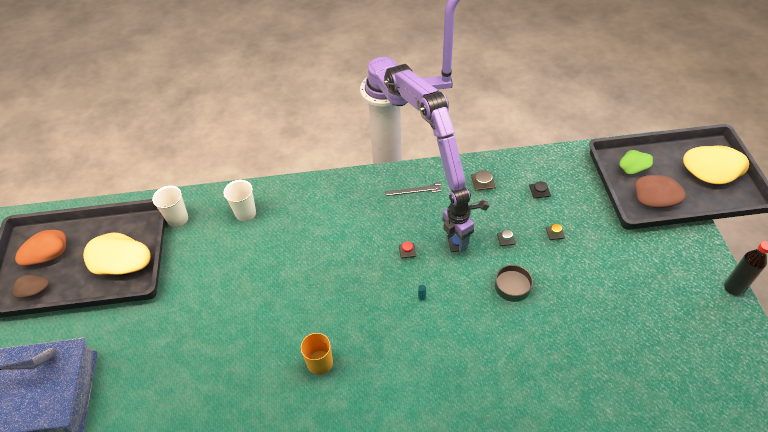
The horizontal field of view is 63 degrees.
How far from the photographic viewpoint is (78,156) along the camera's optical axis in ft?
11.275

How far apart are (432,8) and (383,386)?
306.0cm

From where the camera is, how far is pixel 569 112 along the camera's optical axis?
3.496 meters

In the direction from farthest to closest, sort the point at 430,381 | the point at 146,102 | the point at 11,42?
the point at 11,42
the point at 146,102
the point at 430,381

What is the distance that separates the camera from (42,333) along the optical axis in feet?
6.155

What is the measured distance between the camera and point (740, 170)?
2091 millimetres

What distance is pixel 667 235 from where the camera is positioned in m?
2.004

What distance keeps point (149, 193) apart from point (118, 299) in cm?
44.4

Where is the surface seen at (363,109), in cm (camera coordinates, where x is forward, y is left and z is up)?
(357.7, 11.7, 60.8)

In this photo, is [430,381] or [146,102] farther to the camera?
[146,102]

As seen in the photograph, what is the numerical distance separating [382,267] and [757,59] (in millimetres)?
3017

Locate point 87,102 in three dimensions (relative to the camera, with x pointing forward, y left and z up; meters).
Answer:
(3.709, 1.756, 0.672)

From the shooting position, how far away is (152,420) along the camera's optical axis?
169.9 cm

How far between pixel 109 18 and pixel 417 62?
2.134 meters

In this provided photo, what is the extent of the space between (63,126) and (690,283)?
332.0 centimetres

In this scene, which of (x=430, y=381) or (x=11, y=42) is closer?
(x=430, y=381)

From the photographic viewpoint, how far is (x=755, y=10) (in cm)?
399.9

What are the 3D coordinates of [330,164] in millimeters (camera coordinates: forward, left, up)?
(3326, 284, 273)

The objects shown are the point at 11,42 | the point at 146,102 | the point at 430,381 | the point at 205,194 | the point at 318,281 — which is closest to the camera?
the point at 430,381

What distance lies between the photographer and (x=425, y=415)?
1.678m

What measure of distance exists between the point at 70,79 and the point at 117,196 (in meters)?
2.071

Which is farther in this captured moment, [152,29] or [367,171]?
[152,29]

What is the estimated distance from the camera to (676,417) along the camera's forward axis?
5.406ft
